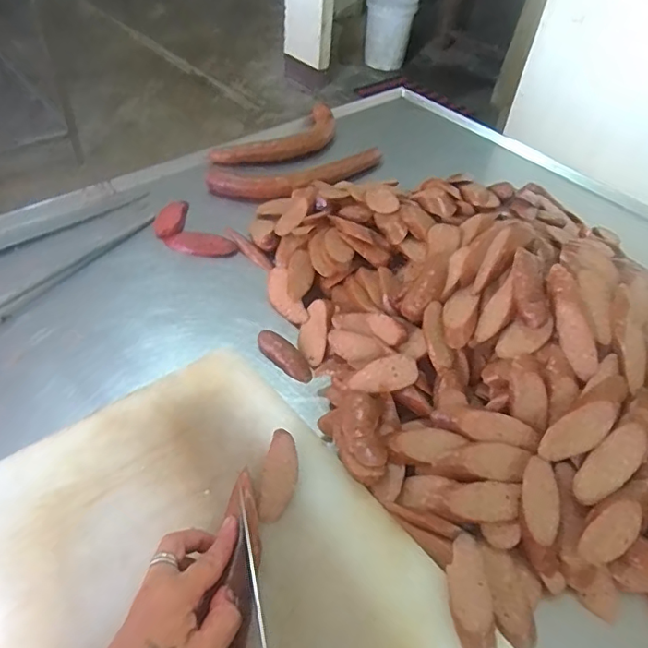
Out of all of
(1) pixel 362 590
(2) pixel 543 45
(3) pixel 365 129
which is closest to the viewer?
(1) pixel 362 590

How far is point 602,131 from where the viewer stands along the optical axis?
2.268m

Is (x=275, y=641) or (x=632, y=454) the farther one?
(x=632, y=454)

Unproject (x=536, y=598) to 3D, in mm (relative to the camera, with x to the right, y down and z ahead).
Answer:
(180, 232, 442)

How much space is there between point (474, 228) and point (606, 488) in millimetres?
327

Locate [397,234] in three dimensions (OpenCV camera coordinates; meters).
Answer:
(0.094, -0.114, 0.668)

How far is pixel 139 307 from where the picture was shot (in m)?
0.661

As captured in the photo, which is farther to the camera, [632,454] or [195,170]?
[195,170]

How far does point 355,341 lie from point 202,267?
25.5 cm

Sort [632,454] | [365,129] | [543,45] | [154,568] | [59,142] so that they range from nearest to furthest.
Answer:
[154,568]
[632,454]
[365,129]
[543,45]
[59,142]

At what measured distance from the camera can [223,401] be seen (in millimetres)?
531

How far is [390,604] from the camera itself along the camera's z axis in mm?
415

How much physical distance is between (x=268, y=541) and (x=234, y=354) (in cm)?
21.8

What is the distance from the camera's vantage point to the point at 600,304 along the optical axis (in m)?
0.503

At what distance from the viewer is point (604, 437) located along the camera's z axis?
1.540 feet

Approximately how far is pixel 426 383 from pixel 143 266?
1.376 ft

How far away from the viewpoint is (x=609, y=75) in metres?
2.154

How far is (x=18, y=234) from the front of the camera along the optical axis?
0.708 metres

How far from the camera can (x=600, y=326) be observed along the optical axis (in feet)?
1.630

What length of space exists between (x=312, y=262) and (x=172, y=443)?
0.291 metres

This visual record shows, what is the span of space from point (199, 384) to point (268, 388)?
71 millimetres

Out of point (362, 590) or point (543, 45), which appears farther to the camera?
point (543, 45)

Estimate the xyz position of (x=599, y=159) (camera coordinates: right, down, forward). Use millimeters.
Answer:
(1226, -733, 2322)
